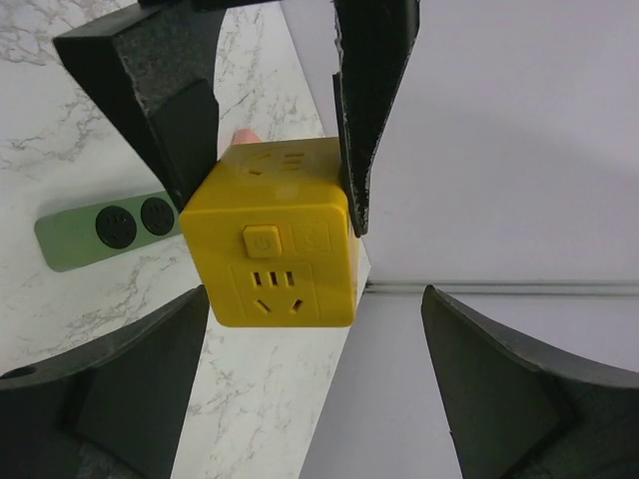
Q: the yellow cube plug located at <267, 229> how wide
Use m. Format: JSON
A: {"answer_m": 0.059}
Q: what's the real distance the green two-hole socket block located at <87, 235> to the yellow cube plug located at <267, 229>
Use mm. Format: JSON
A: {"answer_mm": 244}
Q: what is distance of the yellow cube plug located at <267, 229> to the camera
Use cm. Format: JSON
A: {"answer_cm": 13.2}
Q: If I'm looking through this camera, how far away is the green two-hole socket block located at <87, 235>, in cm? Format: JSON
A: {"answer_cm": 30.9}
